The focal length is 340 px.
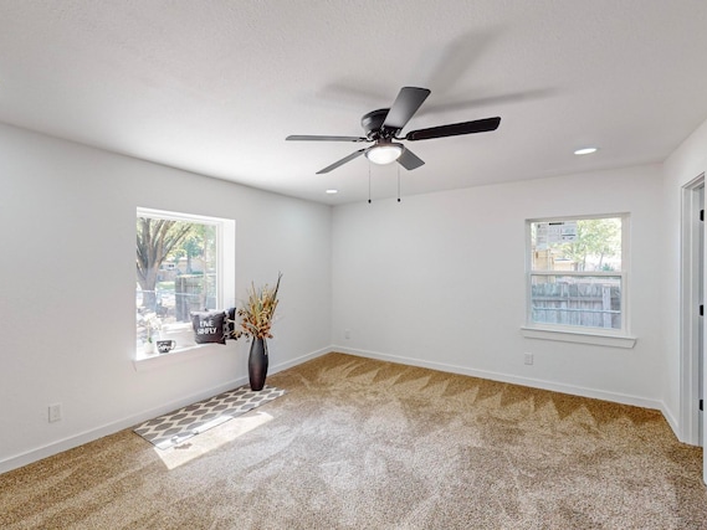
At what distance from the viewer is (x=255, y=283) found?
424 cm

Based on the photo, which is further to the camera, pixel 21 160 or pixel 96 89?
pixel 21 160

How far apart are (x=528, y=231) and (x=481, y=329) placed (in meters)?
1.32

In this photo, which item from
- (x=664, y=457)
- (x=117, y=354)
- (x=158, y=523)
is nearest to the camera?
(x=158, y=523)

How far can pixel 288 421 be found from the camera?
10.2ft

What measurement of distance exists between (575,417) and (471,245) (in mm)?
2125

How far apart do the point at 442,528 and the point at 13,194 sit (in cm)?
355

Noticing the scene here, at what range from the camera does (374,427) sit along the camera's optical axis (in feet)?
9.71

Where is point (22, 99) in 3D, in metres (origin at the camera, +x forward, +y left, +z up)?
(2.06, 1.95, 0.98)

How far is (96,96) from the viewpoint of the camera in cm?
200

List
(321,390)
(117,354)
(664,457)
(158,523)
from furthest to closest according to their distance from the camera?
(321,390), (117,354), (664,457), (158,523)

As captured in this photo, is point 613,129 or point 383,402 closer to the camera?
point 613,129

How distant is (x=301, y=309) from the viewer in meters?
4.94

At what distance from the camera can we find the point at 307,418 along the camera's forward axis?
124 inches

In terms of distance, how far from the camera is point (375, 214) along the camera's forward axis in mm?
5057

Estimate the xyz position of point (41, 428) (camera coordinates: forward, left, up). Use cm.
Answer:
(258, 231, -122)

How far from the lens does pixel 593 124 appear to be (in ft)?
7.62

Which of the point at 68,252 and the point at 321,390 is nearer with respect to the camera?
the point at 68,252

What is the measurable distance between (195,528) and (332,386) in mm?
2182

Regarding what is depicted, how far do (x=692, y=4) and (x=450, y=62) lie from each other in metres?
0.90

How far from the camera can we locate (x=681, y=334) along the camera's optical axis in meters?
2.62

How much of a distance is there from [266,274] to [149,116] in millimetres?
2425

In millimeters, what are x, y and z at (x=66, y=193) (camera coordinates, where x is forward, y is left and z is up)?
(2708, 2234, 561)
